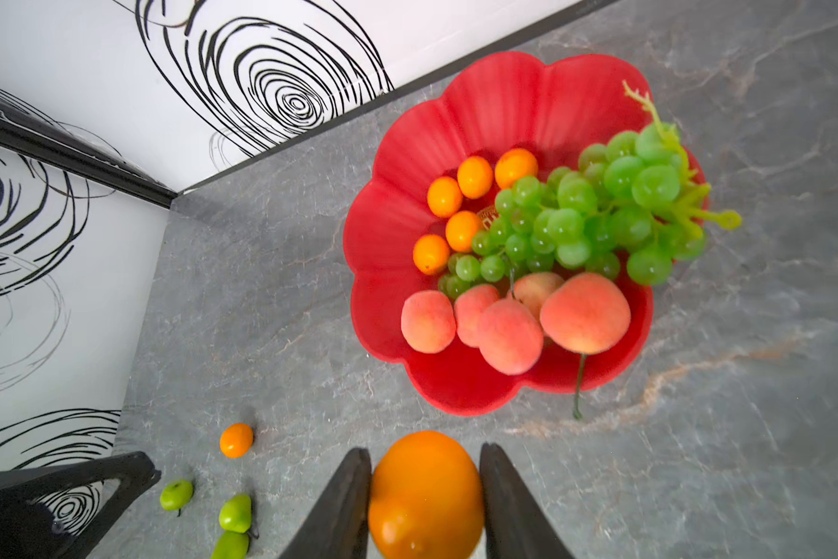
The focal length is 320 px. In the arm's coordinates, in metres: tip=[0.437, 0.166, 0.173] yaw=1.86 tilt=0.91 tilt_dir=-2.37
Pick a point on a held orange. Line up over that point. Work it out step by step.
Held orange: at (424, 503)
Where the gripper would land: (420, 461)
Offset right in the picture ≈ 0.010 m
Offset up in the picture ≈ -0.005 m
Picture right, in the arm's axes = (cos(yaw), sin(yaw)) = (cos(1.86), sin(1.86)) = (-0.285, 0.958)
Picture up, in the arm's axes = (-sin(yaw), cos(yaw)) = (-0.958, -0.285)
Move = offset right * picture right + offset up * picture up = 0.010 * (-0.285, 0.958) + (-0.005) * (-0.958, -0.285) = (0.002, 0.011) m
Goal = tip + move = (0.437, 0.166) + (0.002, 0.011) = (0.439, 0.177) m
Distance to move = sqrt(0.002^2 + 0.011^2) = 0.011 m
Lined up before moving (within 0.02 m)? 0.011 < 0.02, so yes
